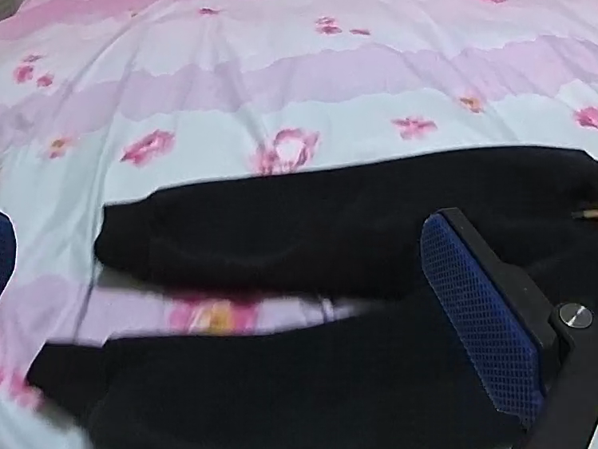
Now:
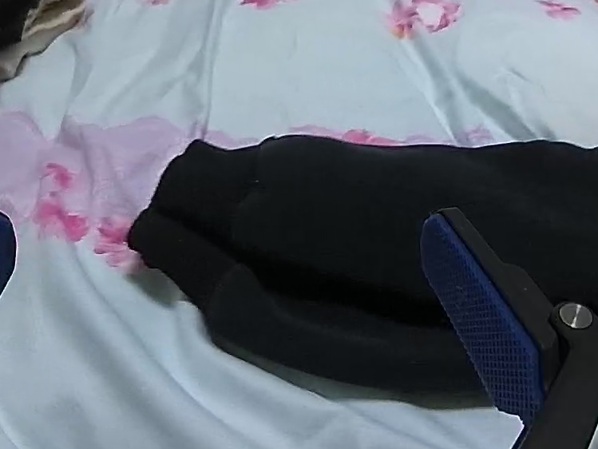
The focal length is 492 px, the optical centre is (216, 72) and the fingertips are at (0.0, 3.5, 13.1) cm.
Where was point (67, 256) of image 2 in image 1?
out of view
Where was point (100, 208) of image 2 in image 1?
[11, 359]
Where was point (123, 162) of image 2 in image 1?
[28, 319]
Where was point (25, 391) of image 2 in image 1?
out of view
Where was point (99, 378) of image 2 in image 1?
out of view
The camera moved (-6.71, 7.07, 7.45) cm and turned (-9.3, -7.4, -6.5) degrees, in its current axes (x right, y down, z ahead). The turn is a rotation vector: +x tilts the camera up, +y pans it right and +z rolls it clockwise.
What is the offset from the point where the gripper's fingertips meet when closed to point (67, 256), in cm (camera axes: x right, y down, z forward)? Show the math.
Match in image 1: out of view, so can't triangulate
Depth by eye ≈ 24.1 cm
Right of the camera ≈ -7.9 cm
Down from the camera ≈ 9.8 cm
From the fingertips = (right, down, depth) - fingertips = (-7.9, 9.8, 24.1) - (0.0, 3.5, 13.1) = (-7.9, 6.3, 11.0) cm
Between the fingers? no
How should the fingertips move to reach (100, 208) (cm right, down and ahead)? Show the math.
Match in image 1: (11, 359)
Lens distortion: too large to triangulate
Depth by eye ≈ 29.2 cm
Right of the camera ≈ -7.2 cm
Down from the camera ≈ 8.4 cm
From the fingertips = (right, down, depth) - fingertips = (-7.2, 8.4, 29.2) - (0.0, 3.5, 13.1) = (-7.2, 4.9, 16.1) cm
Between the fingers? no
